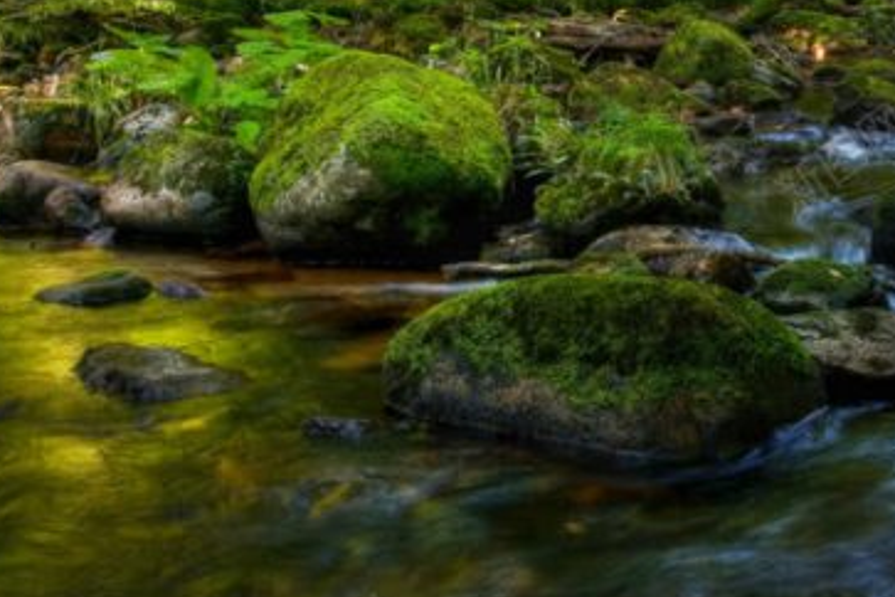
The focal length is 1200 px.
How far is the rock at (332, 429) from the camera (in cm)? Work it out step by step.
Endpoints: (304, 423), (369, 432)
True size ~ 23.8 cm
Size in the image = sqrt((369 - 304)**2 + (432 - 423)**2) = 66 px
Depth = focal length * true size / size in the image = 1200 * 23.8 / 66 = 432.7 cm
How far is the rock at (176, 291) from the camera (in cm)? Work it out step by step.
Endpoints: (155, 289), (202, 289)
True size ~ 23.4 cm
Size in the image = 202 - 155 = 47 px
Depth = focal length * true size / size in the image = 1200 * 23.4 / 47 = 597.4 cm
